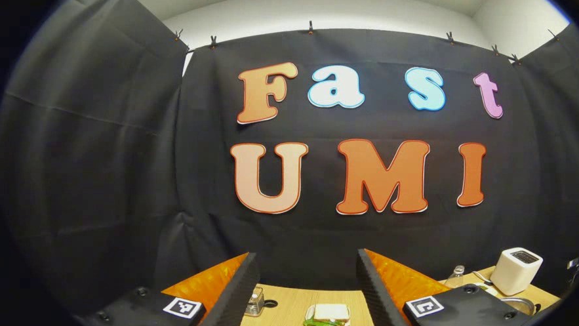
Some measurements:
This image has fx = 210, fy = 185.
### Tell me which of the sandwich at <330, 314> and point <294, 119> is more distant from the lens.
point <294, 119>

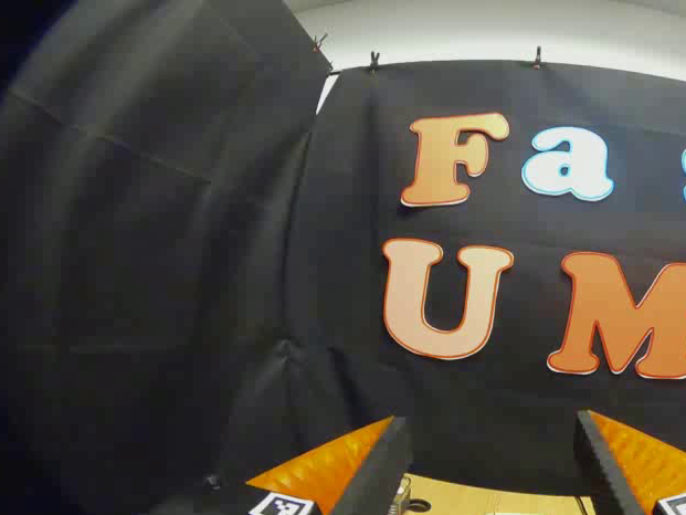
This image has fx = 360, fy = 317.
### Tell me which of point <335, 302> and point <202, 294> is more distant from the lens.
point <335, 302>

